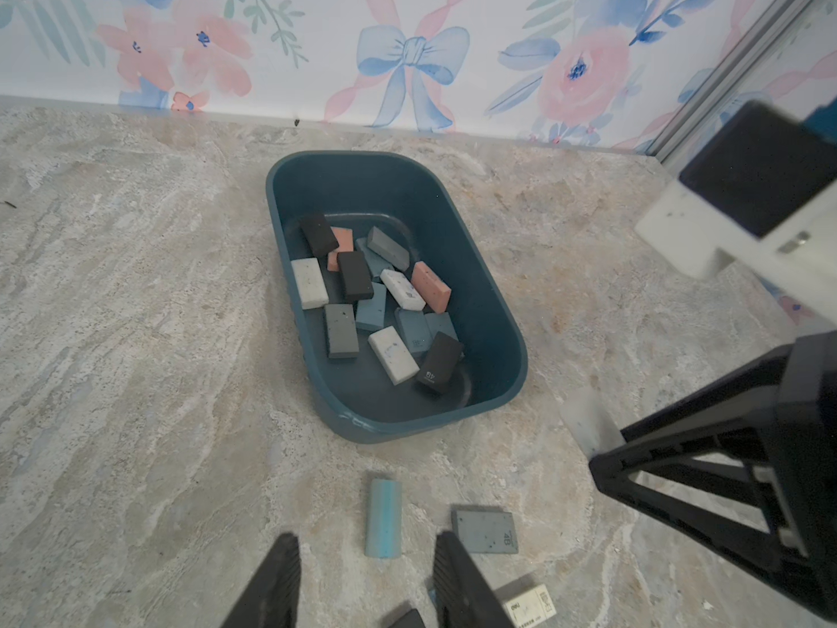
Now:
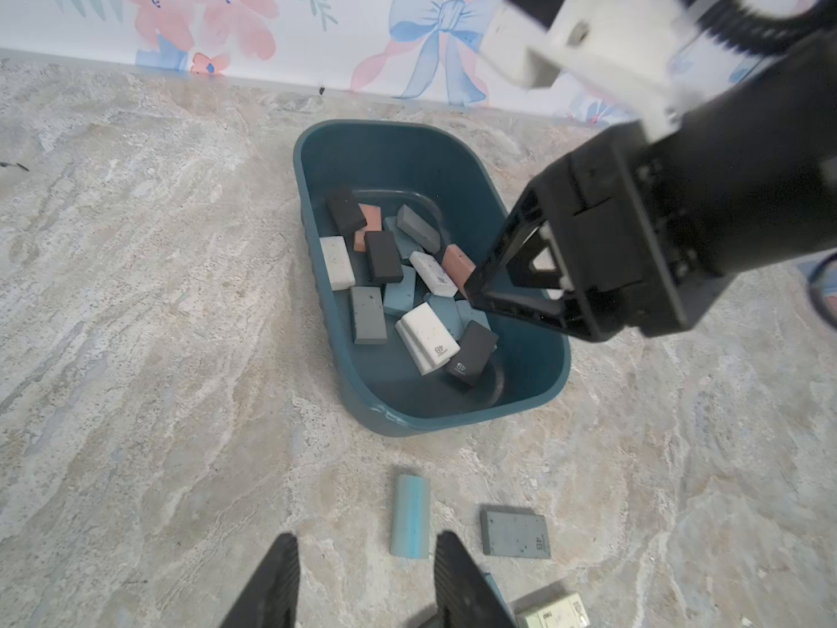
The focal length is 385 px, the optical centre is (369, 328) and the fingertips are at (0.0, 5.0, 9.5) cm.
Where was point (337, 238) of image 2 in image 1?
[311, 259]
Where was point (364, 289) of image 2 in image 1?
[337, 306]
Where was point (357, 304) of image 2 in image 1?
[330, 321]
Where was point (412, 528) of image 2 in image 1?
[385, 530]
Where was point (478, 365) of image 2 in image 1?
[446, 373]
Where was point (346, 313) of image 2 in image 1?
[320, 329]
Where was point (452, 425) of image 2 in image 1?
[422, 430]
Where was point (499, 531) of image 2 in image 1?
[468, 529]
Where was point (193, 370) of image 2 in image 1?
[174, 389]
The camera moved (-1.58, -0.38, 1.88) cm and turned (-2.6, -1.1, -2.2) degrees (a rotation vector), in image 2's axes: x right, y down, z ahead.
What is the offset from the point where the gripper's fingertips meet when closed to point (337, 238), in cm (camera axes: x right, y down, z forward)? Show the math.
Same point in image 1: (311, 259)
Lens distortion: small
With the camera's turn undone = (311, 259) rotated by (2.6, 1.1, 2.2) degrees = (321, 239)
Shift in x = 321 − 337 = -16 px
Pixels from centre = 321 − 369 = -48 px
Depth = (focal length × move right − pixels from centre × move ahead) ÷ shift = (385 × (-1.58) − (-48) × 1.88) ÷ (-16) = (-608.3 − (-90.24)) ÷ (-16) = -518.06 ÷ (-16) = 32.4 cm
Right of the camera ≈ -2.7 cm
Down from the camera ≈ -7.1 cm
Offset = (right, down, depth) − fingertips = (-2.7, -7.1, 32.4) − (0.0, 5.0, 9.5) = (-2.7, -12.1, 22.9) cm
Between the fingers? no
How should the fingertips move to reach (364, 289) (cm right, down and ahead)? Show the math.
Same point in image 1: (337, 306)
Lens distortion: small
With the camera's turn undone = (337, 306) rotated by (2.6, 1.1, 2.2) degrees = (346, 287)
Shift in x = 346 − 364 = -18 px
Pixels from centre = 346 − 369 = -23 px
Depth = (focal length × move right − pixels from centre × move ahead) ÷ shift = (385 × (-1.58) − (-23) × 1.88) ÷ (-18) = (-608.3 − (-43.24)) ÷ (-18) = -565.06 ÷ (-18) = 31.4 cm
Right of the camera ≈ -0.4 cm
Down from the camera ≈ -2.9 cm
Offset = (right, down, depth) − fingertips = (-0.4, -2.9, 31.4) − (0.0, 5.0, 9.5) = (-0.4, -7.9, 21.9) cm
Between the fingers? no
